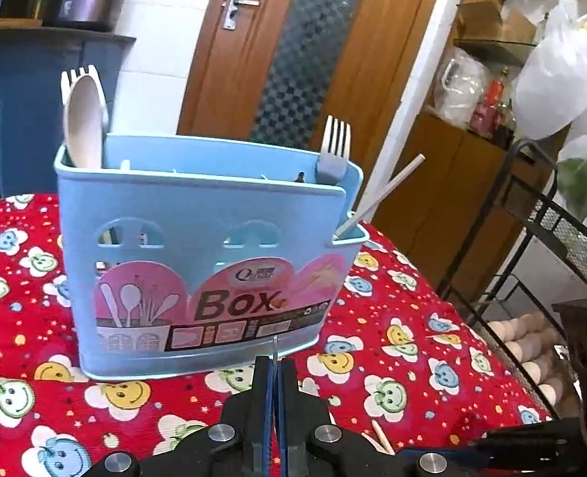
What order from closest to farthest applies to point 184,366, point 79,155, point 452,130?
1. point 79,155
2. point 184,366
3. point 452,130

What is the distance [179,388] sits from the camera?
0.574ft

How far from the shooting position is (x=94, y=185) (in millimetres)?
119

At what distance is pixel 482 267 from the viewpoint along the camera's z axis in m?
0.793

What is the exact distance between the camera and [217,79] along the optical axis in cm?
119.6

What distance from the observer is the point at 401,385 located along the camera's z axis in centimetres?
23.4

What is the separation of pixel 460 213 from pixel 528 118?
416 mm

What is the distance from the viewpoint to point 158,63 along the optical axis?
113.8cm

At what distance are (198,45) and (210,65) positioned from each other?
0.098 m

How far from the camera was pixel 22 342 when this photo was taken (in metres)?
0.170

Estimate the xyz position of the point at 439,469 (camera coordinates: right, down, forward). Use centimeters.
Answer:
(3.4, 5.1, 5.7)

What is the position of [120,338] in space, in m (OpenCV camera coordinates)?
(-0.098, 0.054, 0.165)

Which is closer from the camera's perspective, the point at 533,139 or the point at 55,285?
the point at 55,285

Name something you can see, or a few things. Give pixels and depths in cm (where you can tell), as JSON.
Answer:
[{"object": "white stick", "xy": [388, 190]}, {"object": "blue utensil box", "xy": [177, 244], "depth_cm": 15.0}, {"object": "pale spoon", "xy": [85, 125], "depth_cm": 14.1}, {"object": "grey fork", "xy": [334, 147], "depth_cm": 24.5}]

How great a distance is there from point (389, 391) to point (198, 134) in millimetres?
1285

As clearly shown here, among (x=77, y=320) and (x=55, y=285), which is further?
(x=55, y=285)

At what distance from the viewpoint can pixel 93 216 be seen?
12.5 cm

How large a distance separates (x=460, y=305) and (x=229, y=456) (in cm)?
51.7
